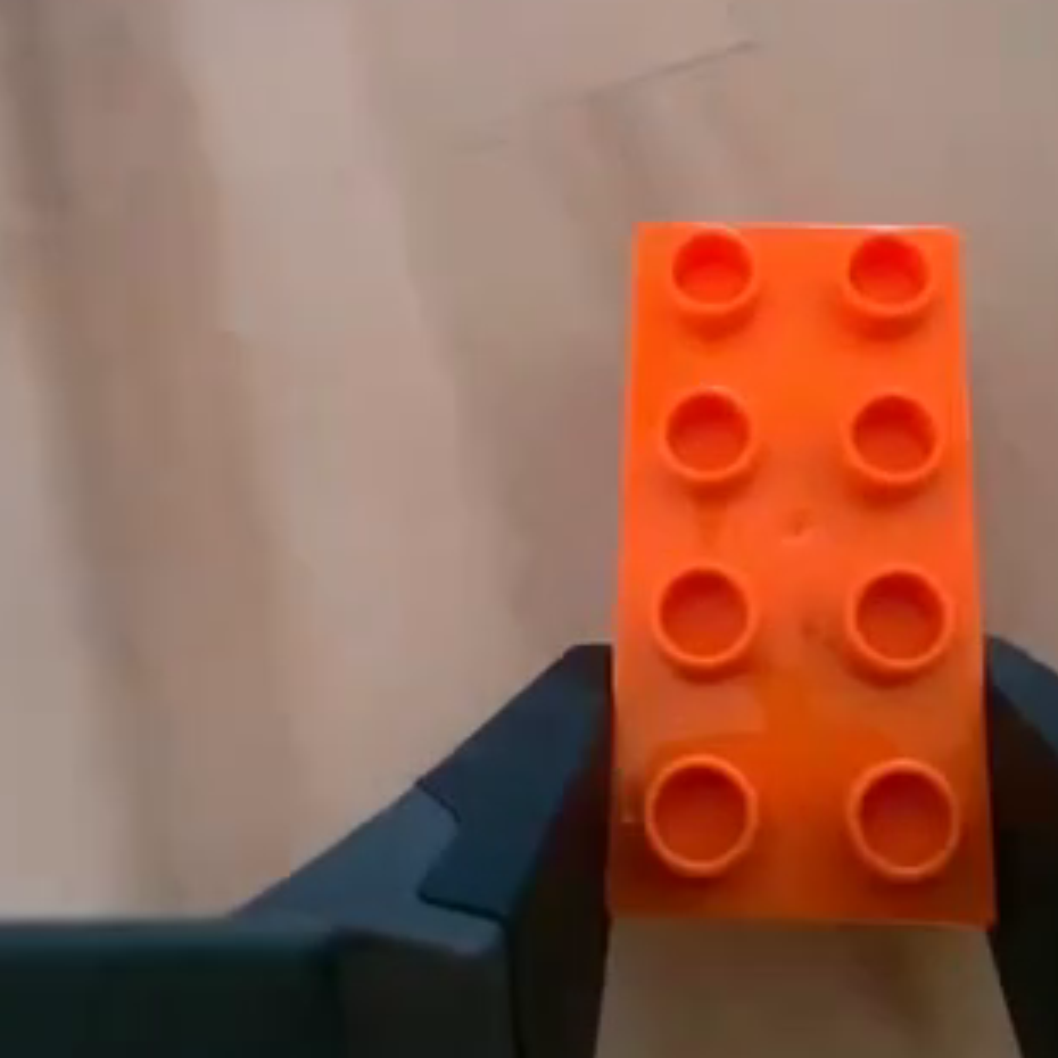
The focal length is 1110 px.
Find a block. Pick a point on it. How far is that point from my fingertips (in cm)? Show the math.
Where the fingertips would meet: pixel (784, 713), depth ~ 11.0 cm
Block: pixel (800, 544), depth ~ 9.8 cm
Forward = object depth - fingertip depth = 9.8 - 11.0 = -1.2 cm
Right of the fingertips ~ 0.0 cm
Down from the fingertips ~ -1.7 cm
Distance = sqrt(forward**2 + right**2 + down**2) = sqrt((-1.2)**2 + 0.0**2 + (-1.7)**2) = 2.1 cm
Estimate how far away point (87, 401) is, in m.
0.131
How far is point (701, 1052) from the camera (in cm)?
10.5
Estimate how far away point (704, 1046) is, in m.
0.105
